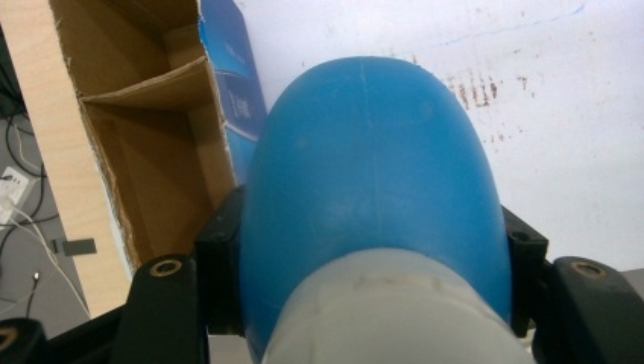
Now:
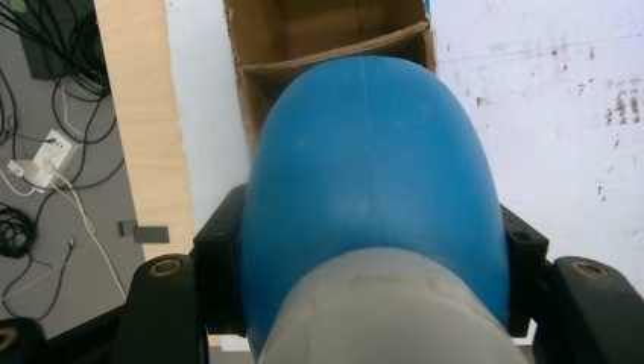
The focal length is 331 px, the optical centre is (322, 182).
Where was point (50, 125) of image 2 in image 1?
[6, 162]
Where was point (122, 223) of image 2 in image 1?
[55, 241]
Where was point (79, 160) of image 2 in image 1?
[38, 193]
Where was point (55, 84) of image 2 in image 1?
[8, 122]
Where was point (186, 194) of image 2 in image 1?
[106, 208]
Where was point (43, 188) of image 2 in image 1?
[3, 225]
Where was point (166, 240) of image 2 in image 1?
[93, 250]
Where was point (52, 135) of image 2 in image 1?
[8, 172]
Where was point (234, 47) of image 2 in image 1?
[74, 85]
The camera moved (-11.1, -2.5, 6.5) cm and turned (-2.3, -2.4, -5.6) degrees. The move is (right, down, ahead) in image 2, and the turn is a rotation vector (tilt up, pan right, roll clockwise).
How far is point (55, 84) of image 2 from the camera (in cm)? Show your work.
Same point in image 1: (8, 122)
Lens distortion: small
Without the rotation = (8, 122) rotated by (2.3, 2.4, 5.6) degrees = (38, 82)
Parallax in x = 38 - 55 = -17 px
Pixels from centre = 38 - 322 = -284 px
Depth = (focal length * move right - pixels from centre * move ahead) / parallax = (331 * (-11.1) - (-284) * 6.5) / (-17) = (-3674.1 - (-1846)) / (-17) = -1828.1 / (-17) = 107.5 cm
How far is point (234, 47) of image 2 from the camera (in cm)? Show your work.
Same point in image 1: (74, 85)
Lens distortion: small
Without the rotation = (74, 85) rotated by (2.3, 2.4, 5.6) degrees = (103, 51)
Parallax in x = 103 - 234 = -131 px
Pixels from centre = 103 - 322 = -219 px
Depth = (focal length * move right - pixels from centre * move ahead) / parallax = (331 * (-11.1) - (-219) * 6.5) / (-131) = (-3674.1 - (-1423.5)) / (-131) = -2250.6 / (-131) = 17.2 cm
